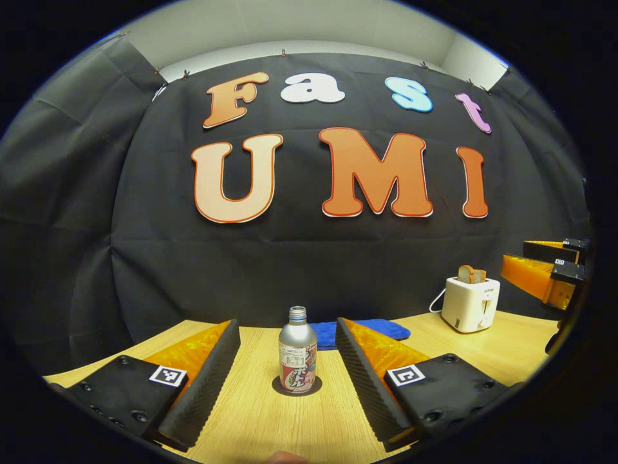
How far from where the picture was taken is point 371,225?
0.576 metres

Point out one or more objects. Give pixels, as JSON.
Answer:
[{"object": "silver metal water bottle", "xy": [297, 357]}, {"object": "dark round coaster", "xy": [297, 394]}]

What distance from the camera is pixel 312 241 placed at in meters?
0.568

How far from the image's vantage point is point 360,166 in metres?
0.573

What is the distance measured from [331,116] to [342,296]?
64.5cm

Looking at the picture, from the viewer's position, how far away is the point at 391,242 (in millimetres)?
582

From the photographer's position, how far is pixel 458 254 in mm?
579

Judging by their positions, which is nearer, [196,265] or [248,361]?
[248,361]

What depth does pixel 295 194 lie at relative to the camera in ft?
1.869

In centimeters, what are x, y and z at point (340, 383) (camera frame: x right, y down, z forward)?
(6.8, 30.1, 26.8)

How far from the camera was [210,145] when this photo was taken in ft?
1.825

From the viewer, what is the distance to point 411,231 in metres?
0.587

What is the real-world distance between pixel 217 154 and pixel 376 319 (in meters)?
0.767

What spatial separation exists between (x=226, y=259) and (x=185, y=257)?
0.137m

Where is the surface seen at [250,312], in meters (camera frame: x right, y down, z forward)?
(-0.172, 0.276, 0.560)

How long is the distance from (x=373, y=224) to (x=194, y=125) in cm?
71.0

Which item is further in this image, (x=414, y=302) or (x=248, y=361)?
(x=414, y=302)
